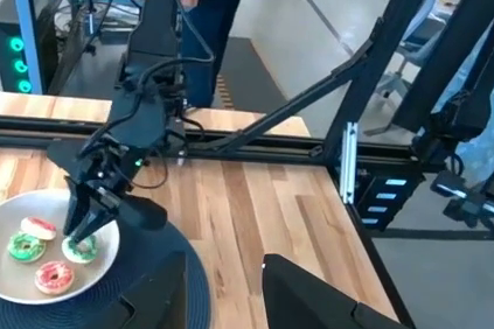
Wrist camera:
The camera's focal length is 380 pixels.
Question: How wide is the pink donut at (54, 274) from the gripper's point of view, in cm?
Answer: 4.8

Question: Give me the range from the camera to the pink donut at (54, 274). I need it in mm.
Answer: 501

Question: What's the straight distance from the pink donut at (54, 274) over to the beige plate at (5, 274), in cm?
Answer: 6.9

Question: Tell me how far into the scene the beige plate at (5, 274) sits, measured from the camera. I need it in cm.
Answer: 50.7

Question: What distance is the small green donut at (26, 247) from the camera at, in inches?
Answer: 20.6

